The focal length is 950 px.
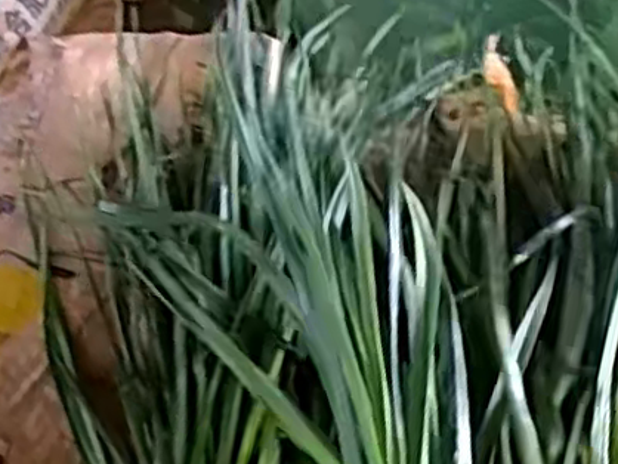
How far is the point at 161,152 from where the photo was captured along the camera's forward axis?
0.617 meters

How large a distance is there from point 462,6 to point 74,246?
62.9 centimetres

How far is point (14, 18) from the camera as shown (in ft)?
3.815

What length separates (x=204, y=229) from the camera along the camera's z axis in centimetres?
52.3

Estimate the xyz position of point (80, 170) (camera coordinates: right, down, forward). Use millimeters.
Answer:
(-147, -39, 608)

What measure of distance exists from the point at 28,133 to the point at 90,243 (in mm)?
134

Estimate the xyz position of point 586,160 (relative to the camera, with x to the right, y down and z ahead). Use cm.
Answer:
(15.6, -3.8, 57.2)

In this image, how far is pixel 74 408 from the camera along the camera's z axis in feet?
1.744

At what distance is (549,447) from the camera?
18.24 inches

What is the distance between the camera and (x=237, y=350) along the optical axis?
1.549ft

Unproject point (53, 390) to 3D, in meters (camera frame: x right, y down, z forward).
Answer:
(-0.151, 0.093, 0.542)

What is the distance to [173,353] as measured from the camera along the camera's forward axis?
49.1cm

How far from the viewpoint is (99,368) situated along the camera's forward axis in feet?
1.747

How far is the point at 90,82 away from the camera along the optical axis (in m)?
0.668
